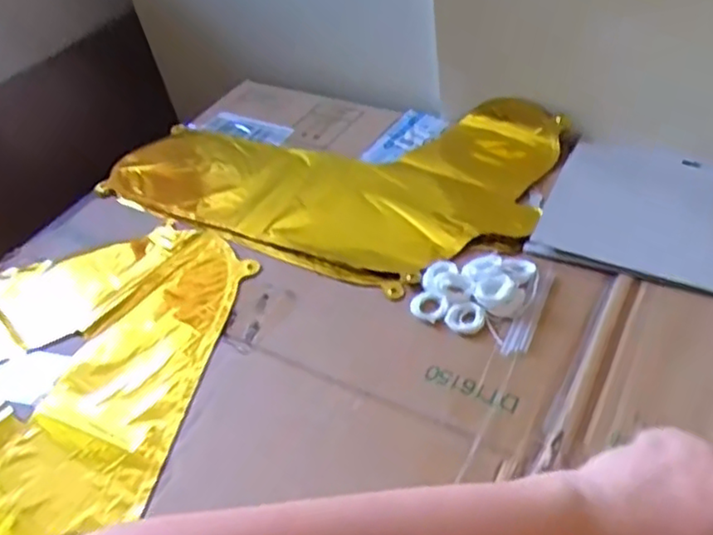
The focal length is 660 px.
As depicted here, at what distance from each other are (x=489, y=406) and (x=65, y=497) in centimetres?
27.0

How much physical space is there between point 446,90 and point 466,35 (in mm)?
57

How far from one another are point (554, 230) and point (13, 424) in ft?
1.445

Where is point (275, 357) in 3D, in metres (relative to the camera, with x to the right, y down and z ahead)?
(-0.057, 0.064, 0.475)

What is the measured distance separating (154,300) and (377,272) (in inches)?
6.89

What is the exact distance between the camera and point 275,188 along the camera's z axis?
62.1 cm

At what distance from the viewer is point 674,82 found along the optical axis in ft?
2.130

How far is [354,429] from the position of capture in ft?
1.389

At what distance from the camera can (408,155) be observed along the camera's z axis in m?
0.637

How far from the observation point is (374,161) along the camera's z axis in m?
0.619

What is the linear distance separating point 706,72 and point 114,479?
25.06 inches

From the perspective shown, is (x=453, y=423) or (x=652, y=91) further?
(x=652, y=91)

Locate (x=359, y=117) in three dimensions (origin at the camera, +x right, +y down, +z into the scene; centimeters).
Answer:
(0.4, -15.8, 70.4)

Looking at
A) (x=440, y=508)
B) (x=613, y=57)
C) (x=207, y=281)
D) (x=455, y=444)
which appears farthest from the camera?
(x=613, y=57)

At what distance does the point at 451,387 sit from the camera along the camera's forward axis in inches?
17.18

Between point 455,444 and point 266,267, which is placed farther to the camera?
point 266,267

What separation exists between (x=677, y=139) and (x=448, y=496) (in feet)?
1.782

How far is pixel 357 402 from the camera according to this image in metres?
0.439

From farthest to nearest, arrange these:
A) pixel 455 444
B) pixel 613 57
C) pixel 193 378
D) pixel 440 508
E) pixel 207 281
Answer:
pixel 613 57 > pixel 207 281 > pixel 193 378 > pixel 455 444 > pixel 440 508

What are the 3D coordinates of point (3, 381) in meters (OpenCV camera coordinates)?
(-0.259, 0.084, 0.507)

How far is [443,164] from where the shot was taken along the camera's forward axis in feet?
2.141

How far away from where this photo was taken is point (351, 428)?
42.4cm
